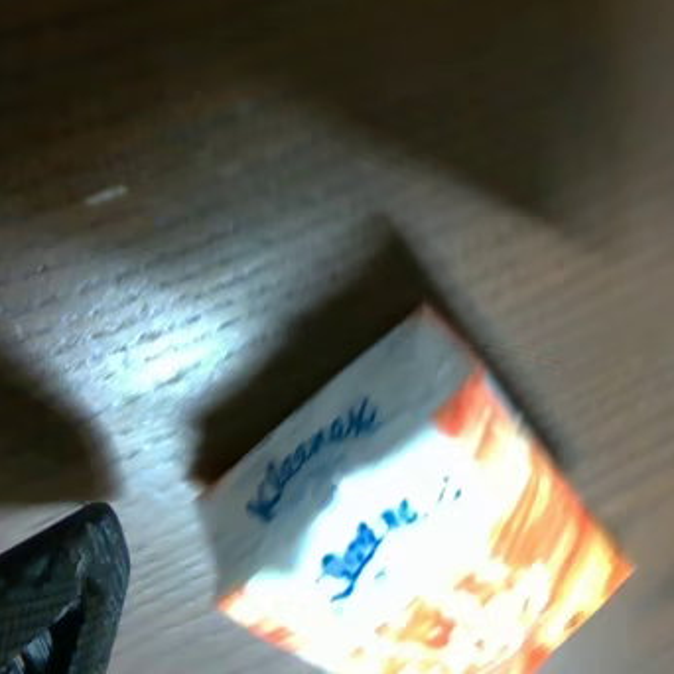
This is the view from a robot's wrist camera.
Question: To get my fingers lined up with the box seen at (418, 556), which way and how far do I move sideways?
Answer: It's 0.2 cm left.

